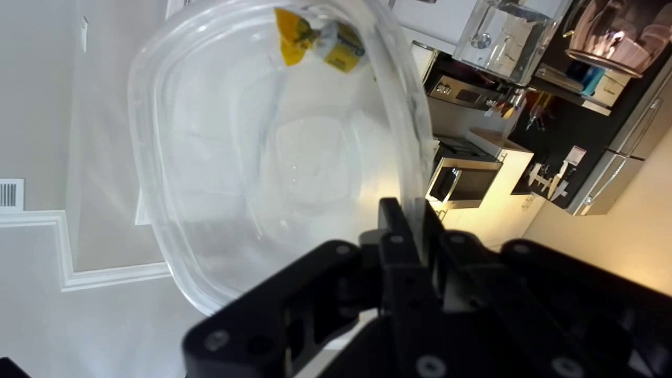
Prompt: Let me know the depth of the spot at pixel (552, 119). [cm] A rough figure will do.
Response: 258 centimetres

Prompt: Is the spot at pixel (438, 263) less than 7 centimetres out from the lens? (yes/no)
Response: No

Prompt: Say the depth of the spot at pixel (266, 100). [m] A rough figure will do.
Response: 0.23 metres

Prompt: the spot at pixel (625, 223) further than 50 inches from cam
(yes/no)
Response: Yes

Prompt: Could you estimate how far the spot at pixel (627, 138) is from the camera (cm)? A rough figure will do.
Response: 227 centimetres

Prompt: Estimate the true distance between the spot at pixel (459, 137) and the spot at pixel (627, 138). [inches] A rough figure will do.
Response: 42 inches

